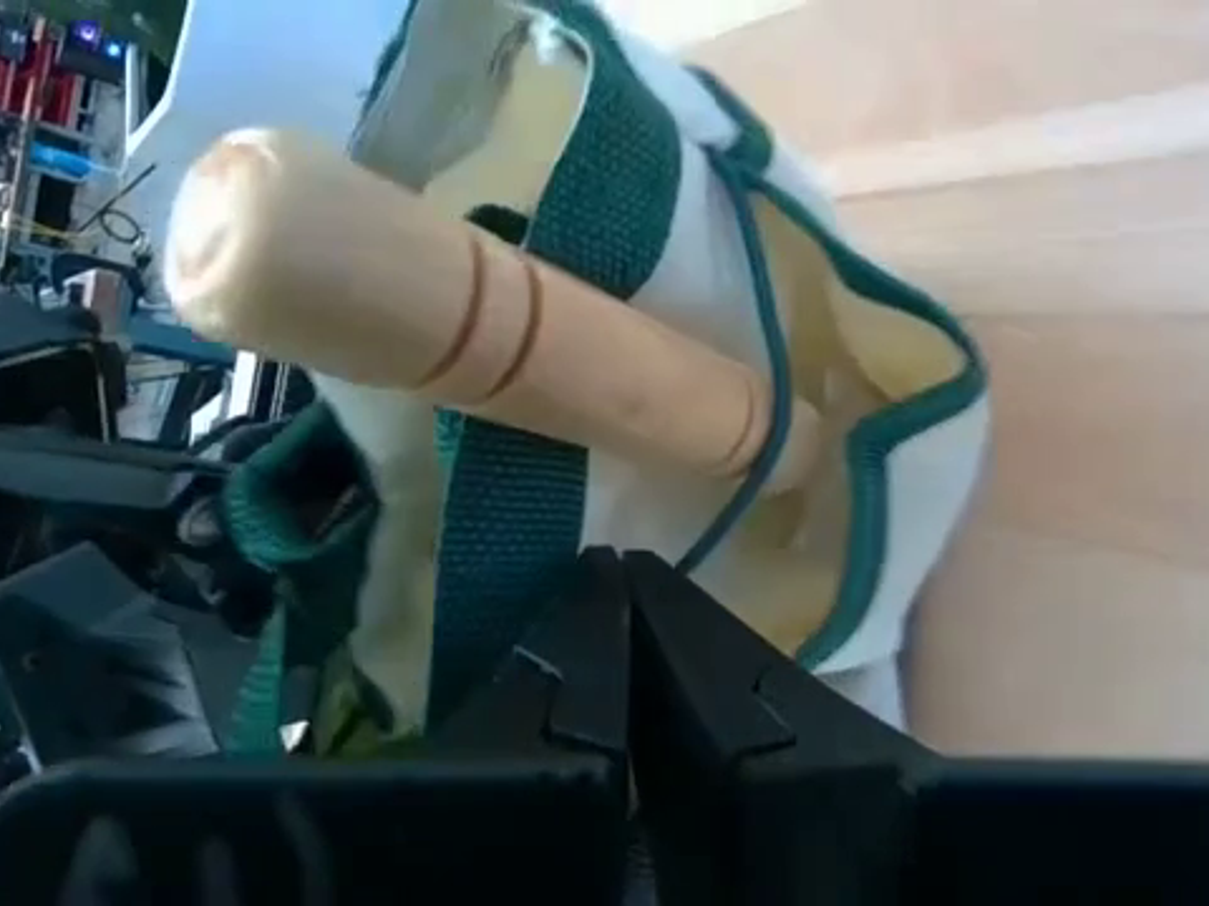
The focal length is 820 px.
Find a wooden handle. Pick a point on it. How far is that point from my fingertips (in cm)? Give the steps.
Where the fingertips would meet: pixel (630, 587), depth ≈ 10.9 cm
Wooden handle: pixel (321, 273), depth ≈ 7.7 cm
Ahead = object depth - fingertip depth = 7.7 - 10.9 = -3.2 cm
Right of the fingertips ≈ -3.2 cm
Down from the fingertips ≈ -3.5 cm
Distance = √(ahead² + right² + down²) = √((-3.2)² + (-3.2)² + (-3.5)²) = 5.7 cm
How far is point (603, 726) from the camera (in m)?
0.063
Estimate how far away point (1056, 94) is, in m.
0.179
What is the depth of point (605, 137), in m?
0.102
